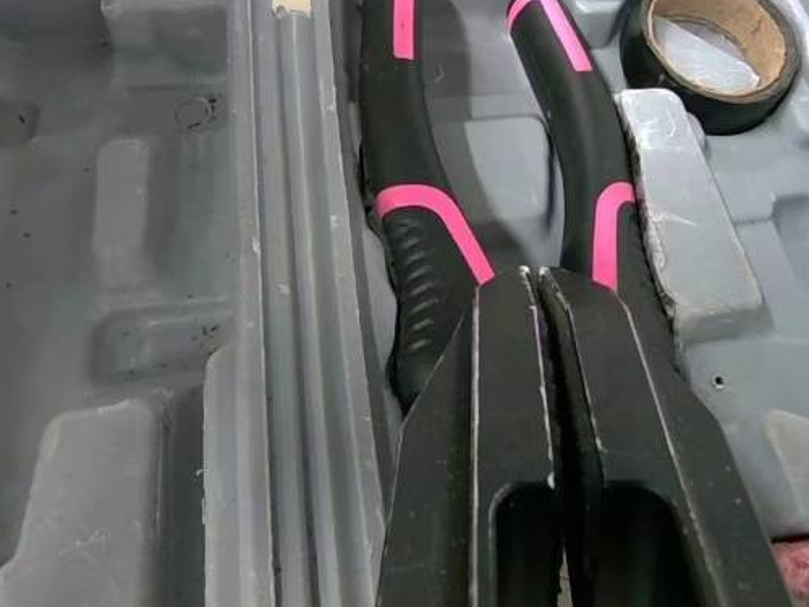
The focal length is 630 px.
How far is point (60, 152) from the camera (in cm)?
12.1
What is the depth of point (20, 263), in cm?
11.0
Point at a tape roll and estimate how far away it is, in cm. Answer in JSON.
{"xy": [728, 109], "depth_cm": 13.5}
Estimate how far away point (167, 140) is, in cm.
12.4
